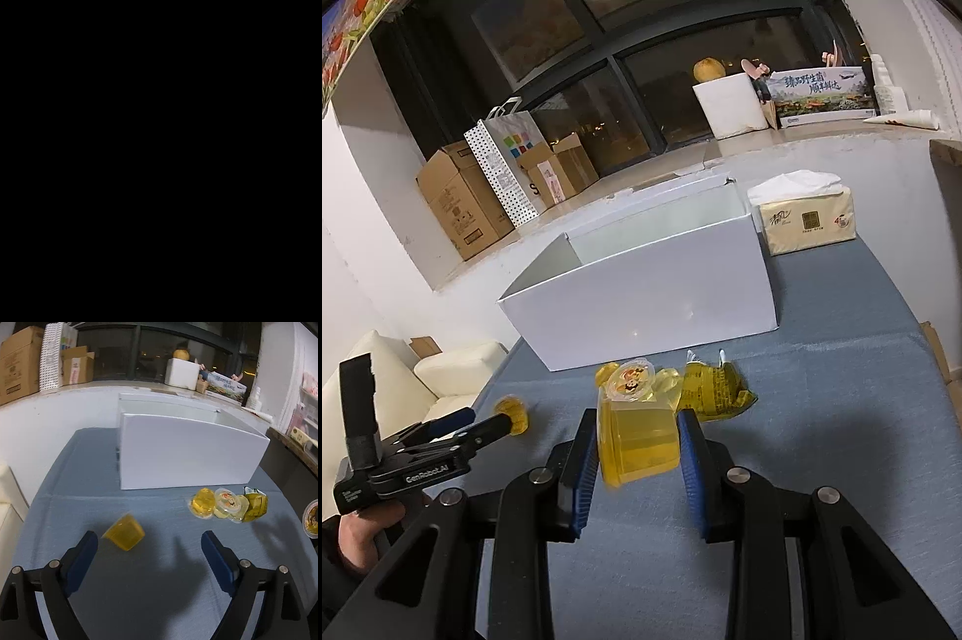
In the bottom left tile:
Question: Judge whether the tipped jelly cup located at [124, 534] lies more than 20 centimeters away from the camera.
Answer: No

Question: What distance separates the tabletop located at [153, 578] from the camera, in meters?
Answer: About 0.137 meters.

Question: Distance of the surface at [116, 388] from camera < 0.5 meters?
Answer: Yes

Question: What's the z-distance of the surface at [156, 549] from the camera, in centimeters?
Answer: Roughly 16.5 centimeters from the viewpoint.

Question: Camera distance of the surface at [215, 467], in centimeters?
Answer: The depth is 24.9 centimeters.

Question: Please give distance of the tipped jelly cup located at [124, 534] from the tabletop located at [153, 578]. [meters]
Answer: Just about 0.059 meters.

